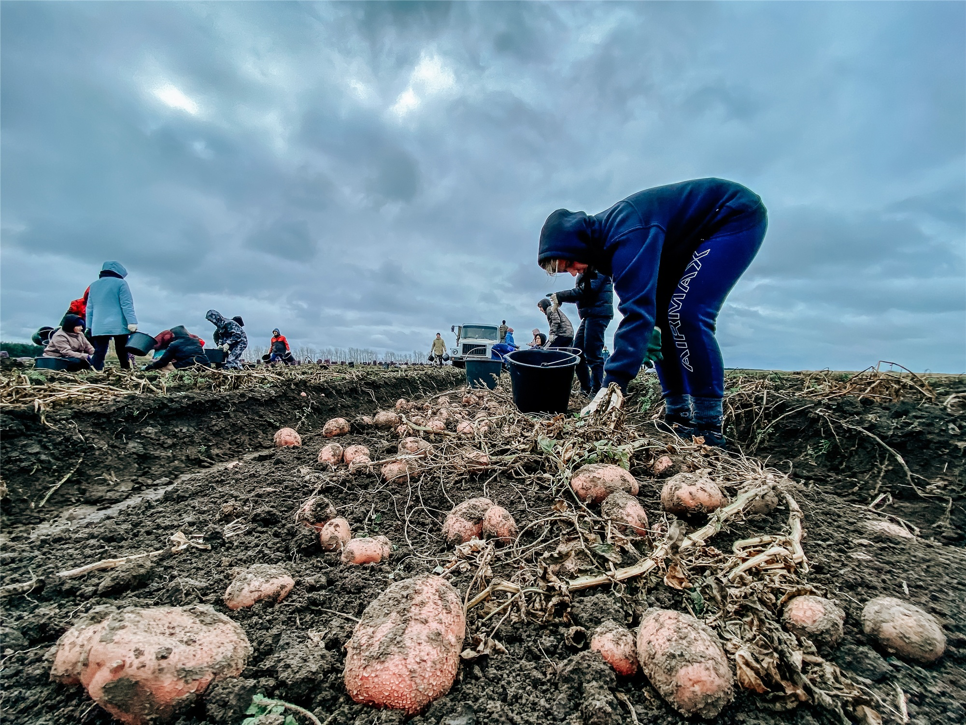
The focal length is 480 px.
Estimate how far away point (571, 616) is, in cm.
93.3
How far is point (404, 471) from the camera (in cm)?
147.0
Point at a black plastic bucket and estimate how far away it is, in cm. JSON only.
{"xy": [542, 379], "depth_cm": 220.7}
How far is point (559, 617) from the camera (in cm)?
93.6
